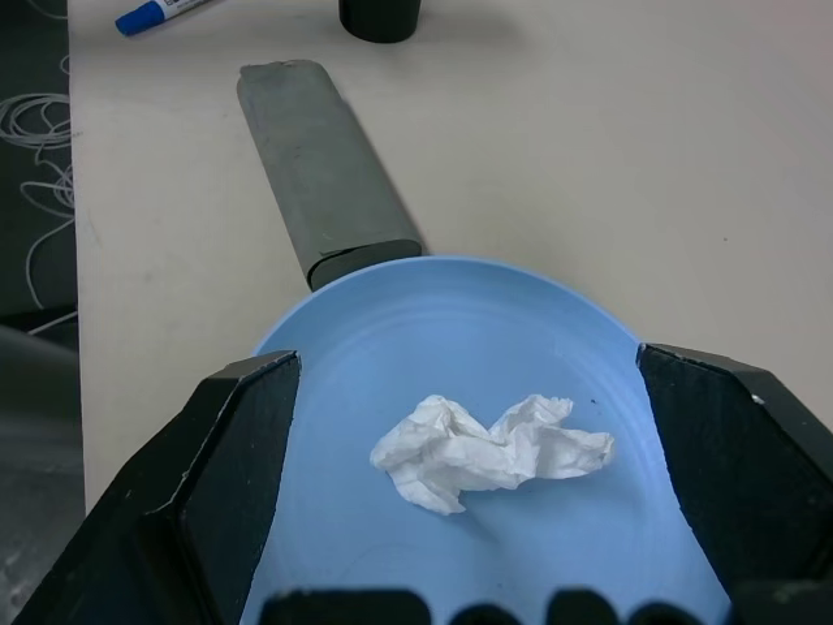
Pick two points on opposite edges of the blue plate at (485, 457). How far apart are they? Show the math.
Physical size ≈ 13.6 cm
Endpoints: (485, 600), (487, 262)
Apparent size = sqrt((487 - 485)^2 + (600 - 262)^2) = 338 px
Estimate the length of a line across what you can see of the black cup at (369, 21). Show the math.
Physical size ≈ 5.3 cm
Endpoints: (341, 21), (417, 21)
Apparent size = 417 - 341 = 76 px
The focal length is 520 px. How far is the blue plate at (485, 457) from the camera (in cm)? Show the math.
Distance = focal length * physical size / apparent size = 520 * 13.6 / 338 = 20.9 cm
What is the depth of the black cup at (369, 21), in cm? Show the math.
Distance = focal length * physical size / apparent size = 520 * 5.3 / 76 = 36.3 cm
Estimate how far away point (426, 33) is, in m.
0.371
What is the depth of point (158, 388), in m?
0.205
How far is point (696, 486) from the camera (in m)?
0.082
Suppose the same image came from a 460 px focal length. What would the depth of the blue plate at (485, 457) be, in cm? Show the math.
Distance = focal length * physical size / apparent size = 460 * 13.6 / 338 = 18.5 cm
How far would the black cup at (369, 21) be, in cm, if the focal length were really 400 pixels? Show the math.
Distance = focal length * physical size / apparent size = 400 * 5.3 / 76 = 27.9 cm
